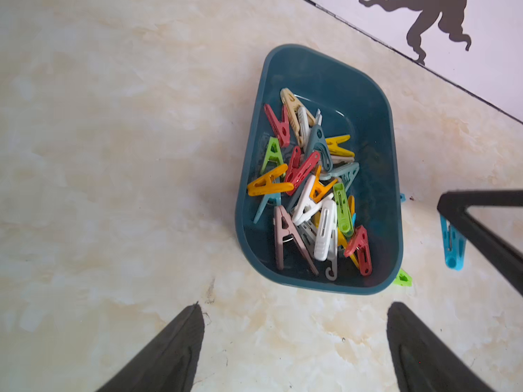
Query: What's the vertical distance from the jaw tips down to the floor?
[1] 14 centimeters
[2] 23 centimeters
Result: 1
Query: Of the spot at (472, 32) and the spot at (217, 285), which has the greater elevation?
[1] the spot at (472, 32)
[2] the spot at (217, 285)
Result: 1
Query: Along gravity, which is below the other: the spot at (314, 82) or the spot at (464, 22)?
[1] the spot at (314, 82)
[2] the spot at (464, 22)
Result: 1
